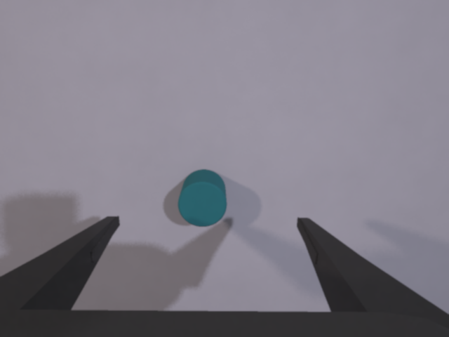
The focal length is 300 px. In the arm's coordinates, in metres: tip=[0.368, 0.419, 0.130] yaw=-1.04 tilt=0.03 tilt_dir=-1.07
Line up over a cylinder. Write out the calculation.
Cylinder: at (203, 198)
Spot straight below the gripper: (209, 193)
Offset right in the picture ≈ -0.004 m
Offset up in the picture ≈ -0.003 m
Picture right, in the arm's axes = (cos(yaw), sin(yaw)) = (cos(-1.04), sin(-1.04)) = (0.506, -0.862)
Picture up, in the arm's axes = (-sin(yaw), cos(yaw)) = (0.862, 0.506)
Move = offset right × picture right + offset up × picture up = -0.004 × (0.506, -0.862) + (-0.003) × (0.862, 0.506) = (-0.005, 0.002) m
Goal = tip + move = (0.368, 0.419) + (-0.005, 0.002) = (0.363, 0.421) m
Length of the move = √((-0.005)² + 0.002²) = 0.005 m
Already lined up (within 0.02 m)? 0.005 < 0.02, so yes
